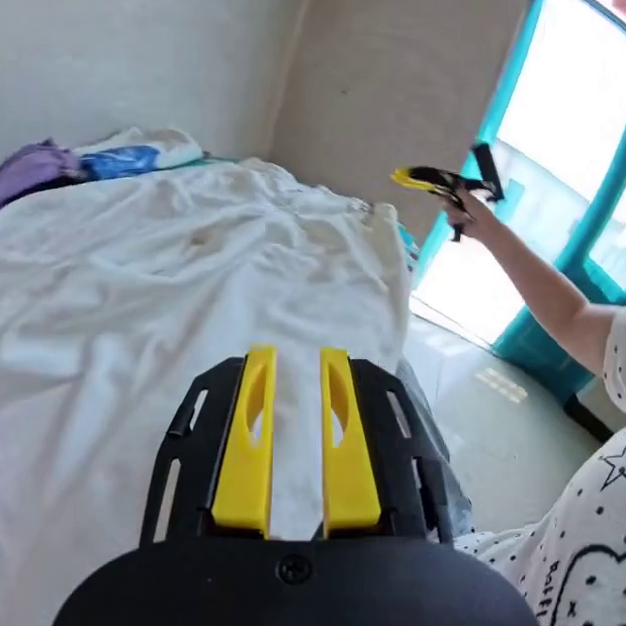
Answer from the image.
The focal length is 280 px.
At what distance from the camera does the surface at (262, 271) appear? 53.8cm
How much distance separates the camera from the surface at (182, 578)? 3.6cm
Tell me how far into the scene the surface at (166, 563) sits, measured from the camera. 3.8cm
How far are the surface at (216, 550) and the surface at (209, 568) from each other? 0.4cm
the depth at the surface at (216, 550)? 4.3cm
